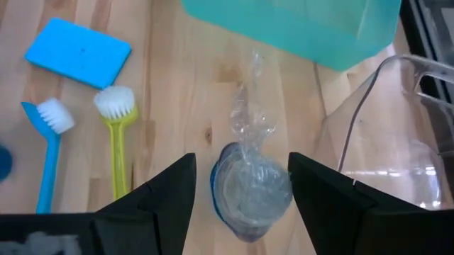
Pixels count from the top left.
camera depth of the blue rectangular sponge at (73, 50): 27 centimeters
